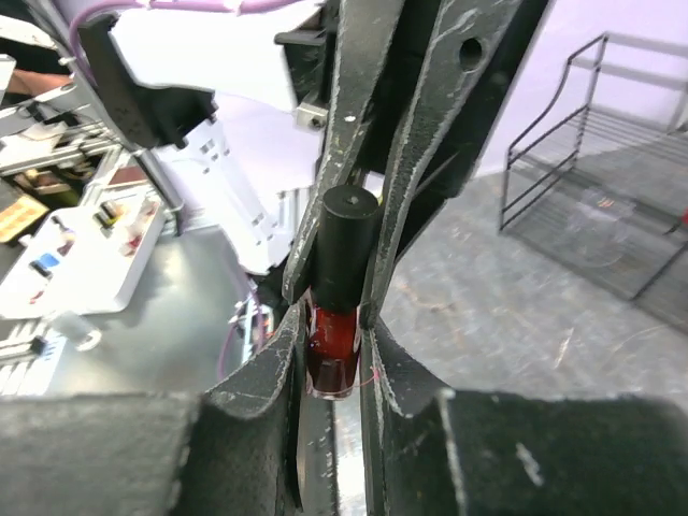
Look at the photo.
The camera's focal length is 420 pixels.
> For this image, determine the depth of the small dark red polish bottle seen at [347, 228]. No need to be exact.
10 centimetres
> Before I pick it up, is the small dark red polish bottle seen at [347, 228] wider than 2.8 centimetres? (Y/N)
N
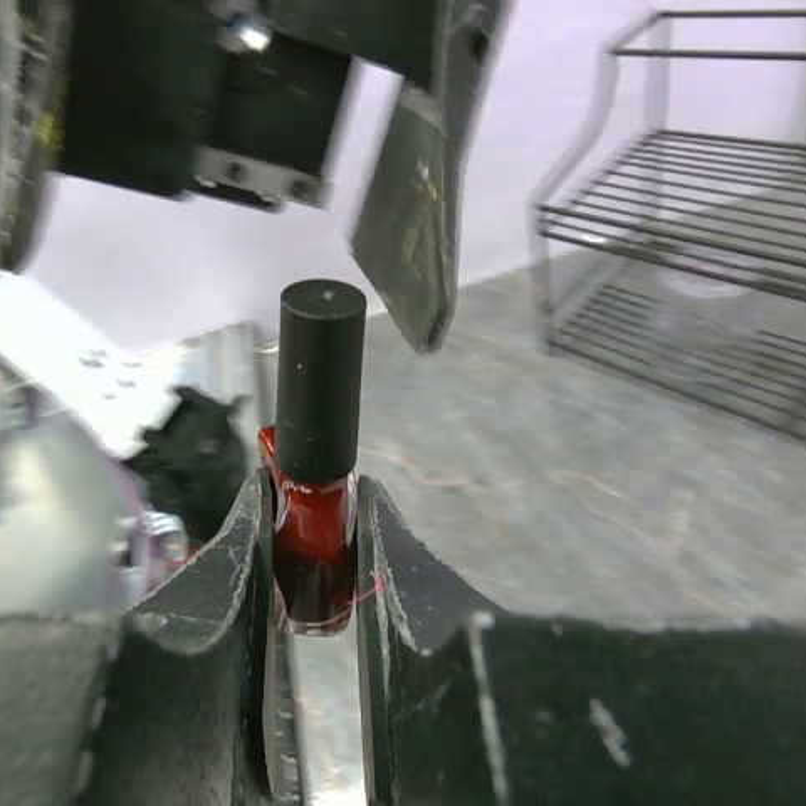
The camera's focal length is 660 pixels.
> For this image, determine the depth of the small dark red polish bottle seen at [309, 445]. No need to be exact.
12 centimetres
